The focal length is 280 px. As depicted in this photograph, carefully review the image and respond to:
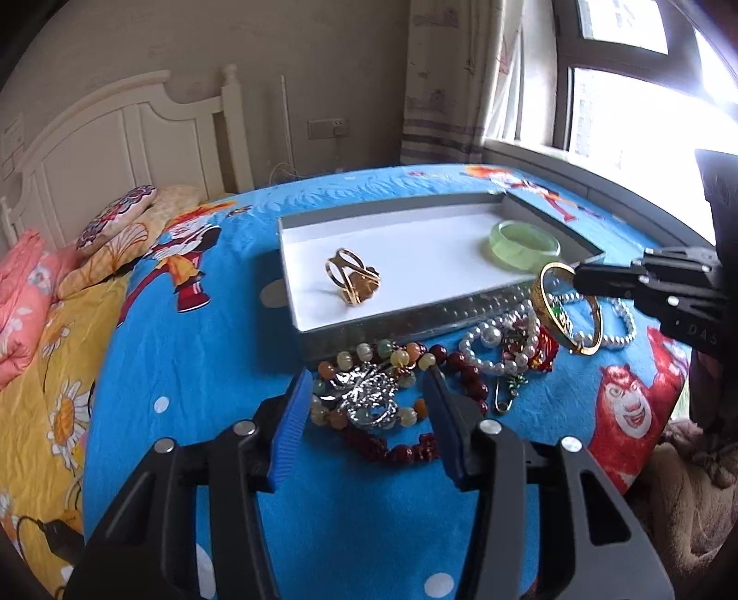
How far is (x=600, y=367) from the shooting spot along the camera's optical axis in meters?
0.15

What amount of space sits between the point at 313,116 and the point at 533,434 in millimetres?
1255

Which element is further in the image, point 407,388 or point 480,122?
point 480,122

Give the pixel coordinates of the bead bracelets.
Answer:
[406, 354]

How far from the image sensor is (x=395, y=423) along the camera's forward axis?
12.9 centimetres

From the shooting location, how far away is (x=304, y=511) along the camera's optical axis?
0.10 metres

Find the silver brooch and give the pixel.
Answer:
(370, 397)

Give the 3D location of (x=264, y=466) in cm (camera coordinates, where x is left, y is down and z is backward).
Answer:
(2.7, 4.3, -6.2)

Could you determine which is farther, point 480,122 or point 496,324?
point 480,122

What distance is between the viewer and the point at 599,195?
1.442ft

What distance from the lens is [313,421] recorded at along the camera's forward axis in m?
0.13

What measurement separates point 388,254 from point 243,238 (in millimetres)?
179

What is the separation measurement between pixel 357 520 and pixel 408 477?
0.03 meters

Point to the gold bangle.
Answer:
[569, 308]

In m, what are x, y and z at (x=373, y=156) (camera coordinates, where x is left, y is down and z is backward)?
(-0.024, -0.676, -1.183)

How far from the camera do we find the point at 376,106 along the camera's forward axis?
41.00 inches

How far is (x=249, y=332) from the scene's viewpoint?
0.19m

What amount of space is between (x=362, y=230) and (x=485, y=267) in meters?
0.14

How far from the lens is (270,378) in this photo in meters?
0.16

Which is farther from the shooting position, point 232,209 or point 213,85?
point 213,85
